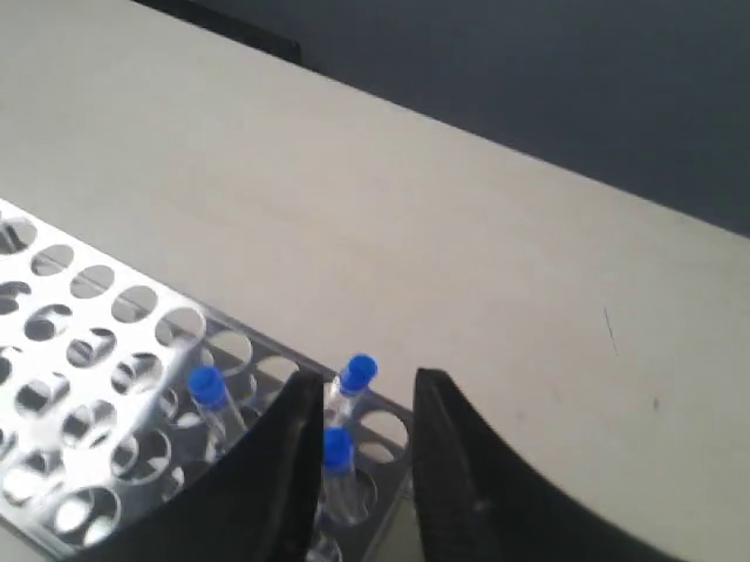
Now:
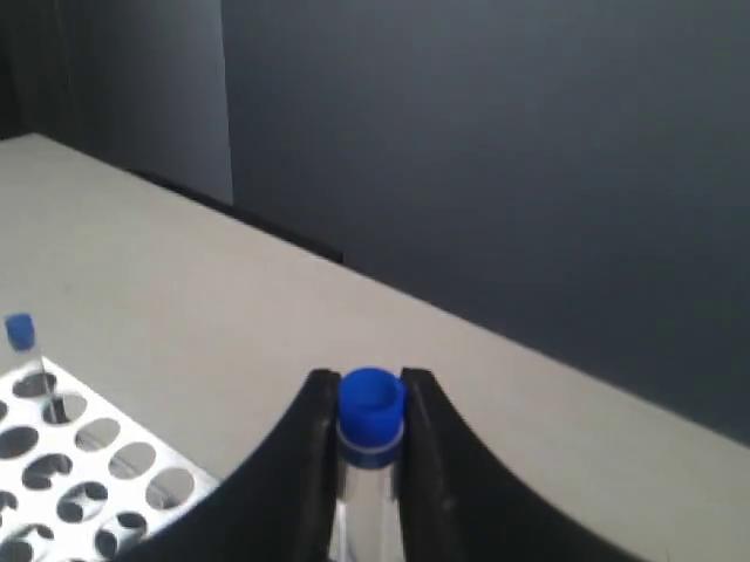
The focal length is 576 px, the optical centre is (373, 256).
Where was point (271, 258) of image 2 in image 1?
[215, 60]
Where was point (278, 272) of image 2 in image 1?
[225, 76]
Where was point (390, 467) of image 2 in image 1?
moved
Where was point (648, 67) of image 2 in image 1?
out of view
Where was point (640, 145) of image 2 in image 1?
out of view
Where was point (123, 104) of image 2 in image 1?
out of view
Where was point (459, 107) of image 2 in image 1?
out of view
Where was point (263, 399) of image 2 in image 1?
[222, 213]
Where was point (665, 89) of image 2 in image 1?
out of view
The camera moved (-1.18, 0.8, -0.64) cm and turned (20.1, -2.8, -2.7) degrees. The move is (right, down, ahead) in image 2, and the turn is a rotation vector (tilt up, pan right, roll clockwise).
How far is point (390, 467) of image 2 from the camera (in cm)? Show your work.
Same point in image 1: it moved, so can't triangulate
Estimated depth ≈ 10.9 cm
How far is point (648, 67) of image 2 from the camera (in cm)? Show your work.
Same point in image 1: out of view, so can't triangulate
Estimated depth ≈ 61.0 cm
